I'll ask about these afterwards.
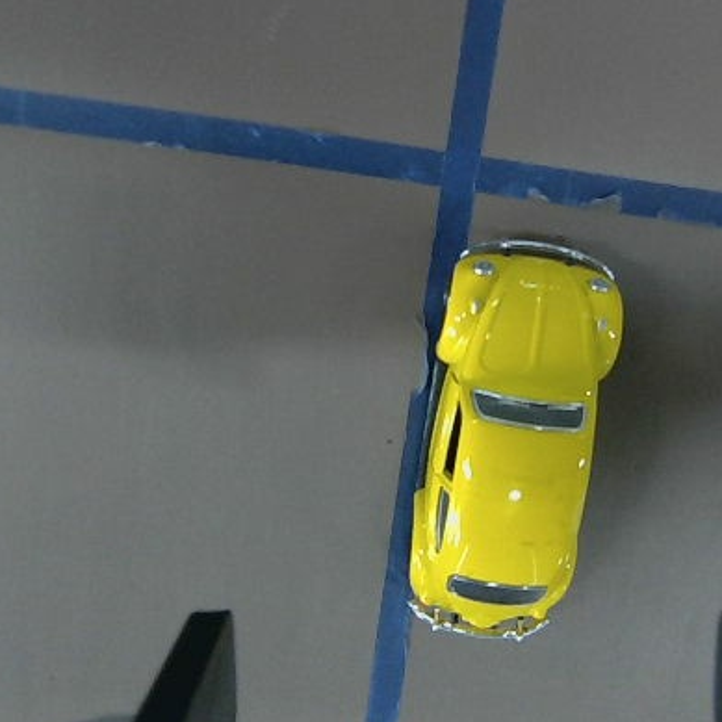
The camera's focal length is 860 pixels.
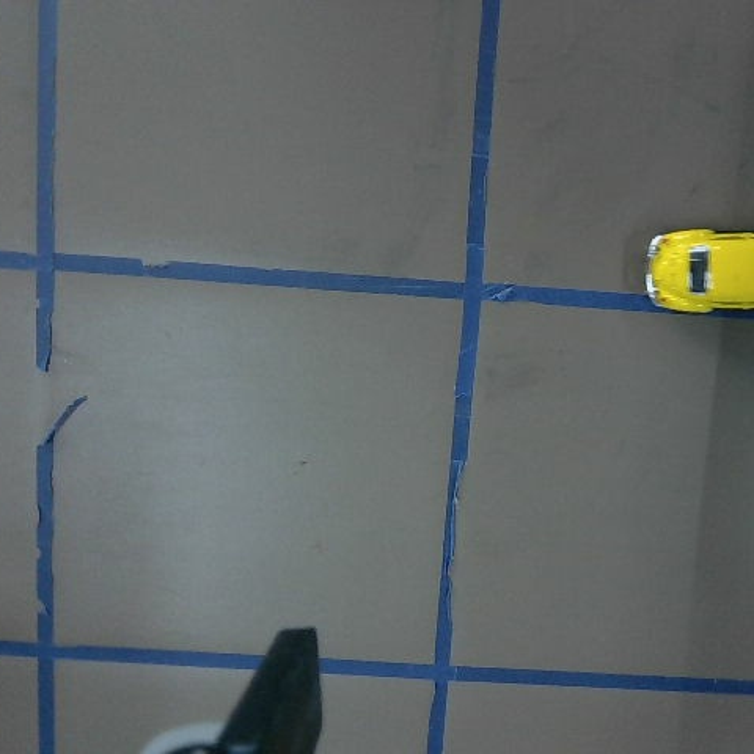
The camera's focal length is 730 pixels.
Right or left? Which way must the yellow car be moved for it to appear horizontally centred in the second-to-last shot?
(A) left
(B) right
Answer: (A) left
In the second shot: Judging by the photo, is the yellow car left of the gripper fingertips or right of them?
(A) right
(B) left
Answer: (A) right
